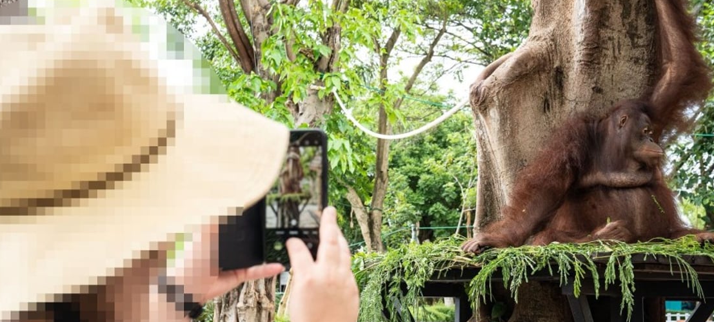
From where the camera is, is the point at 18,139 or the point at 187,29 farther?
the point at 187,29

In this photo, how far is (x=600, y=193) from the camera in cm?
299

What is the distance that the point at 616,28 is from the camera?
10.8 feet

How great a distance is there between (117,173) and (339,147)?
3.61 meters

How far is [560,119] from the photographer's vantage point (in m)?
3.37

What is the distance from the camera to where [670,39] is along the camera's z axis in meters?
2.97

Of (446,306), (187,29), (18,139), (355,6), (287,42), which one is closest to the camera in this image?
(18,139)

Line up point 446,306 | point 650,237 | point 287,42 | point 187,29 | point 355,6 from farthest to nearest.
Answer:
point 446,306, point 187,29, point 355,6, point 287,42, point 650,237

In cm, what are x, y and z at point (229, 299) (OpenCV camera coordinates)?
(-92, 100, 566)

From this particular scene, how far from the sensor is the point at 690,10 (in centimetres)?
313

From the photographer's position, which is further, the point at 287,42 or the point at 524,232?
the point at 287,42

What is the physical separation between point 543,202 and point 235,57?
3.89m

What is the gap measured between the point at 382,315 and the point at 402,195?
38.9ft

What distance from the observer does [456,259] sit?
274cm

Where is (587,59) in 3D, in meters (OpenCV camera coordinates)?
(0.96, -0.42, 3.32)

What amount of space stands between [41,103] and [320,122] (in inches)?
186

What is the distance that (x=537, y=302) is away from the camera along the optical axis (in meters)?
3.34

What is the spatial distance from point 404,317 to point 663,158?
3.81 ft

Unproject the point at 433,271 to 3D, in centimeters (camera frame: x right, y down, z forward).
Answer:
(27, 39, 281)

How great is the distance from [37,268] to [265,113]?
3954mm

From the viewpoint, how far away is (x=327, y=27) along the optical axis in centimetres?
565

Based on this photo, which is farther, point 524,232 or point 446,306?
point 446,306

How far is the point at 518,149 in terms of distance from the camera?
3.35 meters
